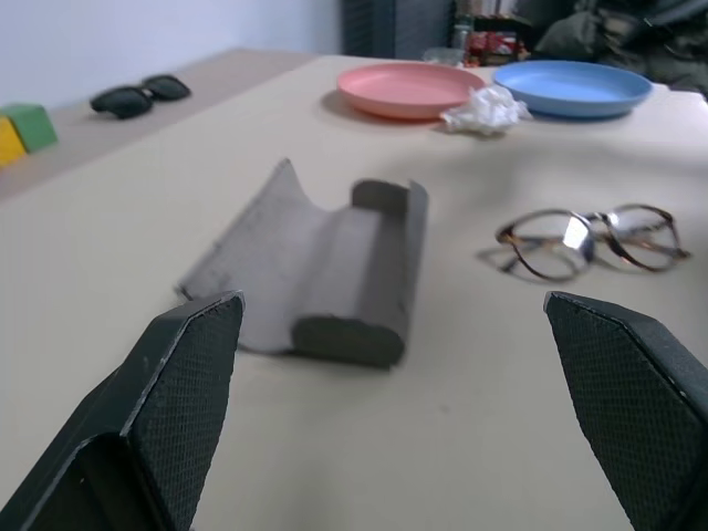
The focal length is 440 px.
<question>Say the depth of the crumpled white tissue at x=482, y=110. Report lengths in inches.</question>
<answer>Looks like 18.3 in.</answer>
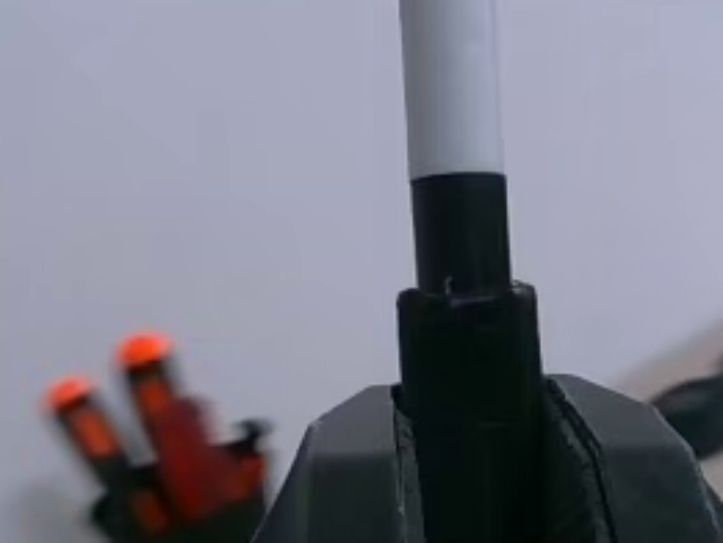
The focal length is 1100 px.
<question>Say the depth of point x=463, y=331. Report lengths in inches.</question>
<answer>Looks like 3.8 in.</answer>
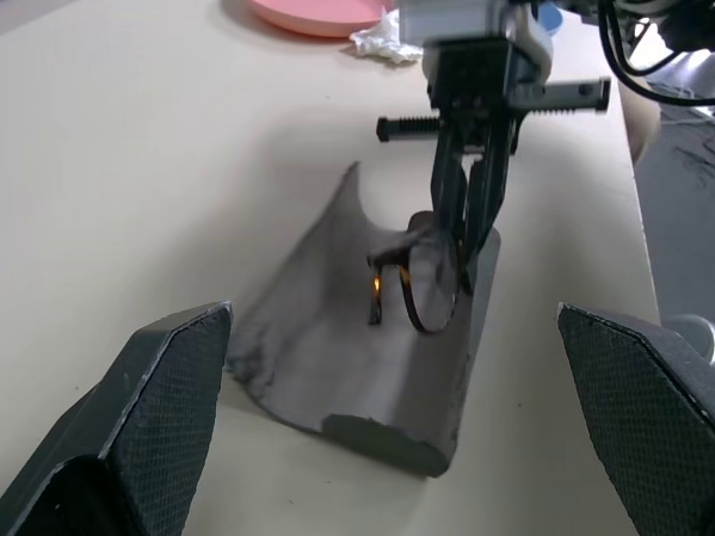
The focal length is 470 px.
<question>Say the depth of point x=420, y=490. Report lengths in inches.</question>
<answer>Looks like 8.0 in.</answer>
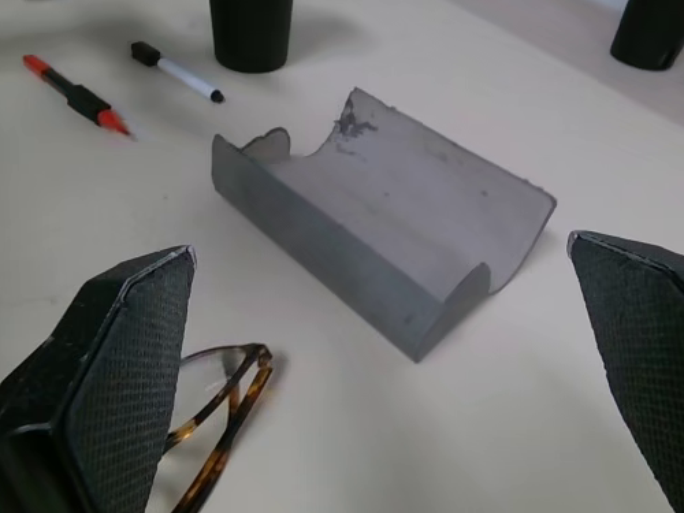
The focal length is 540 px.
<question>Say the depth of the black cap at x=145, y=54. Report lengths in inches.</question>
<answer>Looks like 15.7 in.</answer>
